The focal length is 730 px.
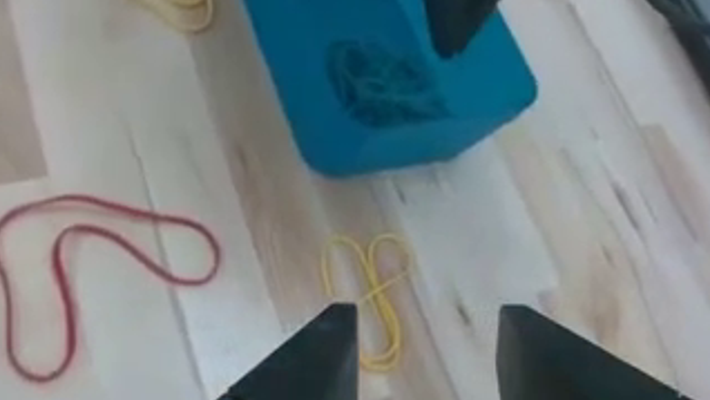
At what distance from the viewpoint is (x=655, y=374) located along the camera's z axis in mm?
429

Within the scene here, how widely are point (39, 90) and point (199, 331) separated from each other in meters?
0.146

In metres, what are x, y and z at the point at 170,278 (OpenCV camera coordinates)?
(-0.087, 0.037, 0.346)

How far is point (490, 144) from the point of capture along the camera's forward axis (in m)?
0.461

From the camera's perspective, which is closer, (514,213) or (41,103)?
(41,103)

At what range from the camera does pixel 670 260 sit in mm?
475

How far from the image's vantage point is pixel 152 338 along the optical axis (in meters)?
0.331

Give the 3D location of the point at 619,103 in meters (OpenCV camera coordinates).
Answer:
(0.192, -0.070, 0.526)

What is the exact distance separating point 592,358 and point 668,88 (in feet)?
1.731

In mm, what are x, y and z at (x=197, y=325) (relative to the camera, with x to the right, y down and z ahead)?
(-73, 58, 341)

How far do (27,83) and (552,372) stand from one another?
34.4 cm

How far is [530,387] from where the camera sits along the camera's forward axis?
9.0cm

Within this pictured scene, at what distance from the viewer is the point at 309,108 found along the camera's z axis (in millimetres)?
381

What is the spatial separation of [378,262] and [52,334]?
16.5 cm

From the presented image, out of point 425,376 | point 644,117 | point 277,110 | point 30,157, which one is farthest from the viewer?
point 644,117

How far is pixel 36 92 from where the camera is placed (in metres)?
0.363

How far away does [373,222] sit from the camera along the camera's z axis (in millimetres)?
403

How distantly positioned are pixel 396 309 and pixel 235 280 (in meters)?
0.086

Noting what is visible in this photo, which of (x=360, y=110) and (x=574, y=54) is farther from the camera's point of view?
(x=574, y=54)

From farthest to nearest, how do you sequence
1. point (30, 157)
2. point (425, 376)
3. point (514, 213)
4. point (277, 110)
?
point (514, 213) → point (277, 110) → point (425, 376) → point (30, 157)

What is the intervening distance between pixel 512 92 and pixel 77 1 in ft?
0.800

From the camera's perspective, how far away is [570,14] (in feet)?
1.810

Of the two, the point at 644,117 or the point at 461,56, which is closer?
the point at 461,56
